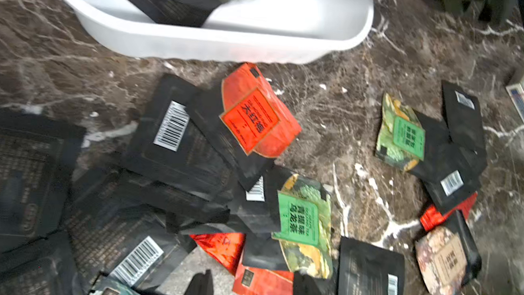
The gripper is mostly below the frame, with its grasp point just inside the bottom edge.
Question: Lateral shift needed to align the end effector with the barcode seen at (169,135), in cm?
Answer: left by 6.5 cm

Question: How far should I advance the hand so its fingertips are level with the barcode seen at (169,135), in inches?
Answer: 4.3 in

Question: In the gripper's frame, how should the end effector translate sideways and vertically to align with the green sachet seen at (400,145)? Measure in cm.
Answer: right by 16.3 cm, down by 6.3 cm

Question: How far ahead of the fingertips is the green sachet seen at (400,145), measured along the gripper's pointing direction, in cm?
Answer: 21.0 cm

